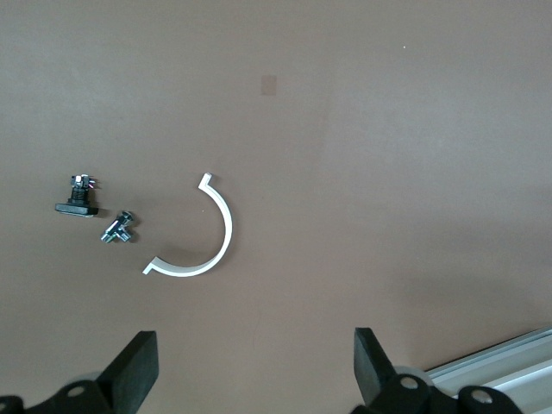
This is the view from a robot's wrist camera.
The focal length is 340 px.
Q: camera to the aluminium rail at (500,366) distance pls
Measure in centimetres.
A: approx. 56.8 cm
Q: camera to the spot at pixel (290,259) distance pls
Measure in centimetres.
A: approx. 56.2 cm
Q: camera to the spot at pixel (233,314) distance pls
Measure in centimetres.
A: approx. 57.8 cm
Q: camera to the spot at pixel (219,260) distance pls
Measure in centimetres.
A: approx. 56.0 cm
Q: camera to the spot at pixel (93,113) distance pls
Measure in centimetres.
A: approx. 51.5 cm
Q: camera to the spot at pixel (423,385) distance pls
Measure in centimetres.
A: approx. 10.4 cm
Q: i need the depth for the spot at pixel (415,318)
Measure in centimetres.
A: approx. 58.4 cm
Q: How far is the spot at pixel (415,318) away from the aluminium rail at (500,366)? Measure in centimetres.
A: approx. 16.1 cm
